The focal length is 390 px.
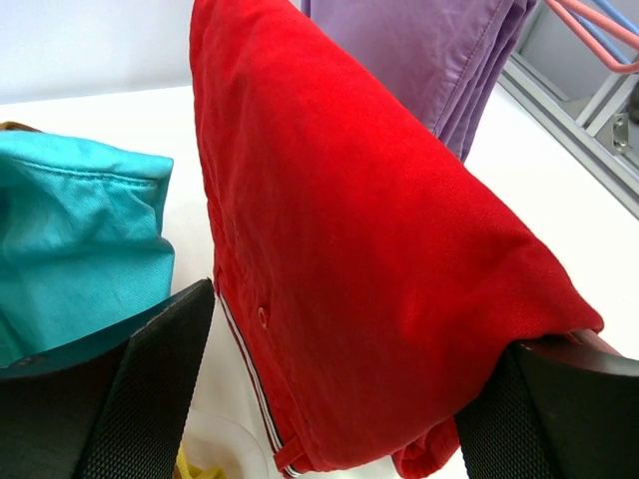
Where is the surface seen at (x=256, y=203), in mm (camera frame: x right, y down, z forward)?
(-28, -16, 162)

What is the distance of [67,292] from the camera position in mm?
136

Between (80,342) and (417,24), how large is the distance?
0.26m

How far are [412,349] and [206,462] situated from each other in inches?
8.29

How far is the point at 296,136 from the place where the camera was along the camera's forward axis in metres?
0.14

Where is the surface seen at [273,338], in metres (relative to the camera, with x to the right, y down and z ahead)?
(-0.024, 0.046, 0.188)

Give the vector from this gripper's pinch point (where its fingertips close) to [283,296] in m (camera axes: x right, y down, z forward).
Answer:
(-0.014, 0.004, 0.007)

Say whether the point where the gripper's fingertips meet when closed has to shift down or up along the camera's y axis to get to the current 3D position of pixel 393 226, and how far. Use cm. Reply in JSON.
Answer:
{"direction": "up", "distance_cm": 2.2}

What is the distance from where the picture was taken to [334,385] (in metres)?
0.14

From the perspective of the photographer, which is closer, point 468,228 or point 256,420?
point 468,228

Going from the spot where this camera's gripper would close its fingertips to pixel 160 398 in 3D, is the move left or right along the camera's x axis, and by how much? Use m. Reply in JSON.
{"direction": "left", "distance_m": 0.041}

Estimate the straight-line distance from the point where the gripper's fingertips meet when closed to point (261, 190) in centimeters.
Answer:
4.6

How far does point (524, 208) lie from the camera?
51.1 cm

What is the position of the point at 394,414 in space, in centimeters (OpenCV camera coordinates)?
(2.1, 4.9, 11.1)

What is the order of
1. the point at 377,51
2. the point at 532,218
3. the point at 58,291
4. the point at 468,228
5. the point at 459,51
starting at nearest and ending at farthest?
the point at 468,228, the point at 58,291, the point at 459,51, the point at 377,51, the point at 532,218

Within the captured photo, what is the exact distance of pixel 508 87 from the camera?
66.5 centimetres

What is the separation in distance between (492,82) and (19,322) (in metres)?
0.29

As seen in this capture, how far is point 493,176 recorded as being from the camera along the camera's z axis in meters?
0.54

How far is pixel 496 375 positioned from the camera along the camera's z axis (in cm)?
9.2

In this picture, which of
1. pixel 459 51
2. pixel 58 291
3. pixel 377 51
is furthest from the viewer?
pixel 377 51

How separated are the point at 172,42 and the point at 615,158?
64.1 cm

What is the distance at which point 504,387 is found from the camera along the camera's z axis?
8.8 cm

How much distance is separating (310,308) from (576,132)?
0.60 metres

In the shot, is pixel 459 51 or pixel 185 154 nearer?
pixel 459 51

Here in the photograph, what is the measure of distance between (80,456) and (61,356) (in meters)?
0.02

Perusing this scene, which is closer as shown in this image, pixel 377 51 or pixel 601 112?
pixel 377 51

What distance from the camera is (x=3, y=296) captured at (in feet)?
0.44
